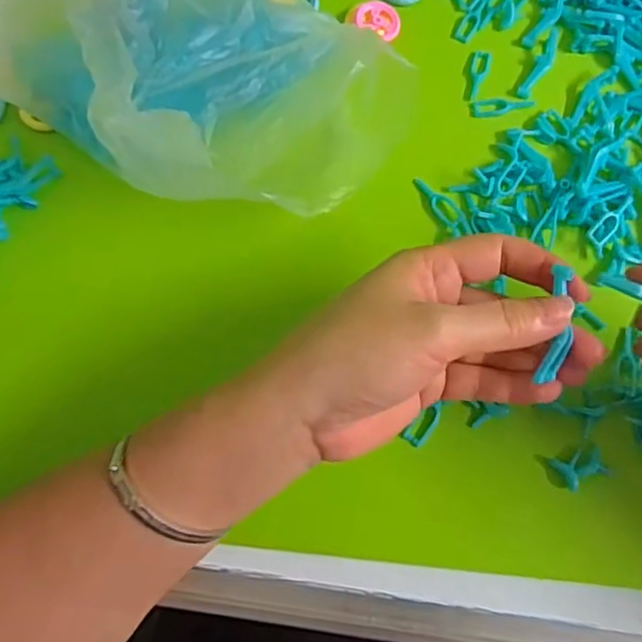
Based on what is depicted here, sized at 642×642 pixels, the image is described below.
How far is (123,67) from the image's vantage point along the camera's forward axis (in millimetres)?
340

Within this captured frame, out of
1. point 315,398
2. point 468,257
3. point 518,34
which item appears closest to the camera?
point 315,398

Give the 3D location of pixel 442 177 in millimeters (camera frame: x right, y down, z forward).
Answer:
(75, -88, 364)

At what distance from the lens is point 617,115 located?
35.0 cm

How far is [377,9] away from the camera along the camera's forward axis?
38.8cm

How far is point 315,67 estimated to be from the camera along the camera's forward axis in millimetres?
344

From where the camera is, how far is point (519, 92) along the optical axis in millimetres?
368

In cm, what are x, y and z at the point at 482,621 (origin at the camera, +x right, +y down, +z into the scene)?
(7.9, 14.1, 30.7)

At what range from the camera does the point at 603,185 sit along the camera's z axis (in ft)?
1.108

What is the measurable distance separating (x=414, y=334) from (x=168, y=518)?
0.118m

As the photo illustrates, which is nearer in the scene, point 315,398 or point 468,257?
point 315,398

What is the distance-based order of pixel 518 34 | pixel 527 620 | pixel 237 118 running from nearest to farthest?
pixel 527 620 < pixel 237 118 < pixel 518 34

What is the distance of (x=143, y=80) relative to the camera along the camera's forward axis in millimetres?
342

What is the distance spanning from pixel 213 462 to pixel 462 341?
104 mm

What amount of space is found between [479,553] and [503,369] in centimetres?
10.1

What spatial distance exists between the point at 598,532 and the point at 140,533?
0.693ft

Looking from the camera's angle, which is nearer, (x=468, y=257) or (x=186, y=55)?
(x=468, y=257)

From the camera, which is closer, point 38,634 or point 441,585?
point 38,634

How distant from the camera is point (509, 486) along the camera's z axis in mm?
319

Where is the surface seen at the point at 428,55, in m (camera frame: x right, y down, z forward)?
(0.071, -0.173, 0.384)

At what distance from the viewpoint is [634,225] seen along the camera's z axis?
0.337 m

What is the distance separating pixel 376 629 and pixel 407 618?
0.016 metres

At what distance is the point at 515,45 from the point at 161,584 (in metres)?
0.358
